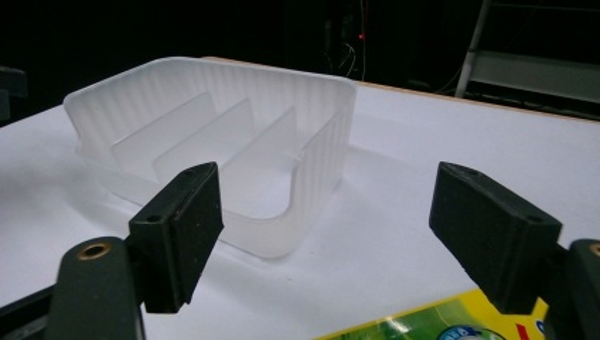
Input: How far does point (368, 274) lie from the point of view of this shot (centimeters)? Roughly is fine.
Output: The camera is 21 centimeters from point (368, 274).
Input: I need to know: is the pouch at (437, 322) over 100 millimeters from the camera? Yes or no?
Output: yes
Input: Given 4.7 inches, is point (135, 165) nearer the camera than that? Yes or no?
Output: no
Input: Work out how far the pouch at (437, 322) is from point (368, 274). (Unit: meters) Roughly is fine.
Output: About 0.06 meters apart.
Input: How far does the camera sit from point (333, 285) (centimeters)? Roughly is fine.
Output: I'd estimate 21 centimeters.
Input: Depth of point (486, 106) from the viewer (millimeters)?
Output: About 400 millimeters from the camera.
